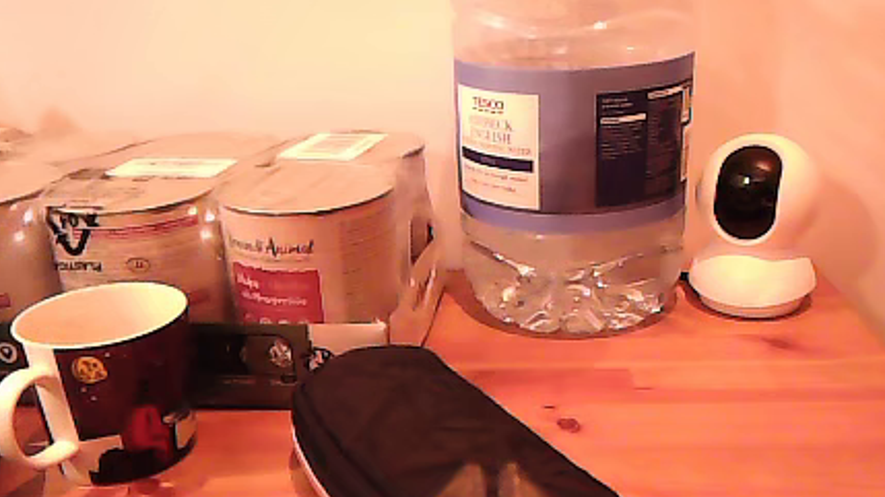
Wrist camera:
### Does the mug have a width larger than 0.06 m?
yes

### How far is it from the mug at (106,349) over to the black case at (390,421) in m?
0.140

